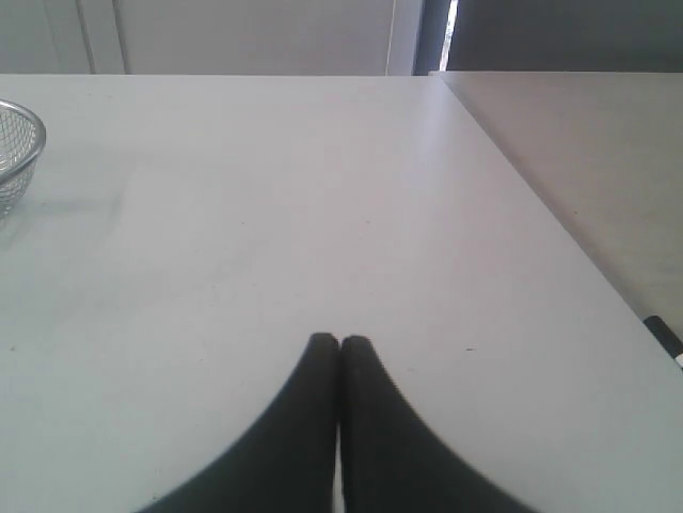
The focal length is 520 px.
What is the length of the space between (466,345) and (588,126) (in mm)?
413

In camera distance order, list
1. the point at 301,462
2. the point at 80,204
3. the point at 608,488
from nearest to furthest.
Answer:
1. the point at 301,462
2. the point at 608,488
3. the point at 80,204

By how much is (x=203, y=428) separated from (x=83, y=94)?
0.50 meters

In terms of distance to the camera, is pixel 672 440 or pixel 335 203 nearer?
pixel 672 440

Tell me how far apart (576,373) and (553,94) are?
0.49 metres

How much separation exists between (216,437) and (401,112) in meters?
0.46

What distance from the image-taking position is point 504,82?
740 mm

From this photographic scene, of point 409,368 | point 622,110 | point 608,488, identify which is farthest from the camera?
point 622,110

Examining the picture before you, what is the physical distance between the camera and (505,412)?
0.30m

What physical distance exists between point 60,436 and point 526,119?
57.5 centimetres

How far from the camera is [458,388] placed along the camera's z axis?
0.31 m

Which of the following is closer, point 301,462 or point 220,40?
point 301,462

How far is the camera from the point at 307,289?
1.239 ft

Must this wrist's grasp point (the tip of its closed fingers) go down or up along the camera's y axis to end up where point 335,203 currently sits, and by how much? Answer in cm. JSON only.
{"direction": "up", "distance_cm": 5.9}

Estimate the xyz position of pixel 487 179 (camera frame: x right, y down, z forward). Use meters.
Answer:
(0.144, -0.054, 0.517)

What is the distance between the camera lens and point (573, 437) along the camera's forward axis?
0.951 feet

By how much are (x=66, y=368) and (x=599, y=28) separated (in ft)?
3.13

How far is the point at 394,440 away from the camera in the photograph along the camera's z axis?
0.237 feet

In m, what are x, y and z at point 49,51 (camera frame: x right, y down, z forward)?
(-0.488, -0.305, 0.892)

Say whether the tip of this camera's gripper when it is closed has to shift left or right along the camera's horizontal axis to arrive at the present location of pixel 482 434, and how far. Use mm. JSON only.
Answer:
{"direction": "right", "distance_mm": 78}

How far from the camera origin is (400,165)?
0.53 m

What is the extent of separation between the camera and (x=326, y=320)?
1.160 feet

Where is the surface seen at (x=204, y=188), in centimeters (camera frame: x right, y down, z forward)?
(-12.4, -4.1, 48.0)

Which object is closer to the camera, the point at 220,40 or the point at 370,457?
the point at 370,457

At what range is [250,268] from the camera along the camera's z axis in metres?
0.39

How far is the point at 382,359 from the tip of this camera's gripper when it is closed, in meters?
0.21

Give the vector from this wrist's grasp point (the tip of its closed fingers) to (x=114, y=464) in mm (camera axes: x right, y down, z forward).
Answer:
(-113, 84, 147)
